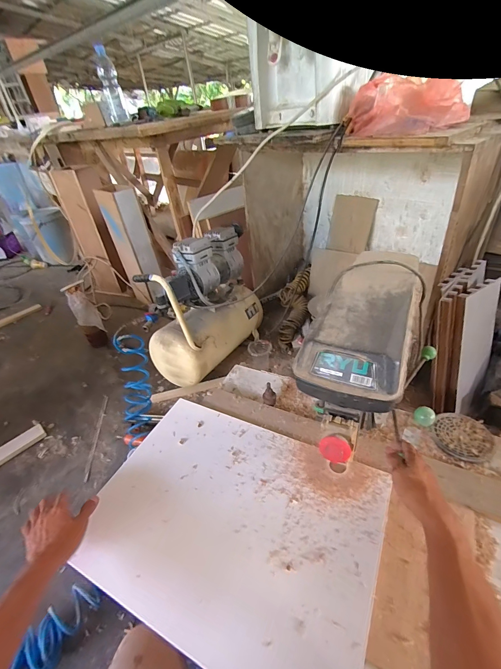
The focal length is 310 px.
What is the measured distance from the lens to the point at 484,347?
91.3cm

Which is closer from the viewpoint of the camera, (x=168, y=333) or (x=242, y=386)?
(x=242, y=386)

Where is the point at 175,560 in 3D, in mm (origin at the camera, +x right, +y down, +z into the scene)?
(-129, 388, 538)

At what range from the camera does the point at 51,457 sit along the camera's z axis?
101.9 cm

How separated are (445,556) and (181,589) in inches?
15.72

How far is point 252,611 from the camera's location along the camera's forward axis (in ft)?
1.56

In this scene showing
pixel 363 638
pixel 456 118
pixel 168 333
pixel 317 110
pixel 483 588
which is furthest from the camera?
pixel 168 333

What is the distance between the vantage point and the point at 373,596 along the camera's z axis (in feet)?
1.56

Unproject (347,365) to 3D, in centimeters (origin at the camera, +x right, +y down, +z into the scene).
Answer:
(12.4, 4.0, 40.1)

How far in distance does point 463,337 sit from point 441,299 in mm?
141

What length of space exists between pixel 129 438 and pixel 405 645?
2.671 ft

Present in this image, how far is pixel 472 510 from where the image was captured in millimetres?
558

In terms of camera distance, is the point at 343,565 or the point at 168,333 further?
the point at 168,333

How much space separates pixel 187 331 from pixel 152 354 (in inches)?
8.09

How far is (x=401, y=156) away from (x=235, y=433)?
1058mm

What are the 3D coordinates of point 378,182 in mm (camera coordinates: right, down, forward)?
(476, -567, 1167)

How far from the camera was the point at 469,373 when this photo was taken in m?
0.91

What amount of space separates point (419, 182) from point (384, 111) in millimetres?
387

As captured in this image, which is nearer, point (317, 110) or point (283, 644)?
point (283, 644)

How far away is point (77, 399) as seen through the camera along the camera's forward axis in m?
1.22

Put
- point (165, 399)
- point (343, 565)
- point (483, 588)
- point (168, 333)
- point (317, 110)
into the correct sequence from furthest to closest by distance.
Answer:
point (165, 399)
point (168, 333)
point (317, 110)
point (343, 565)
point (483, 588)

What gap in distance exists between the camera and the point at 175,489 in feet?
2.07

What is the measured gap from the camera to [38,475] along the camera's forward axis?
97.5 cm
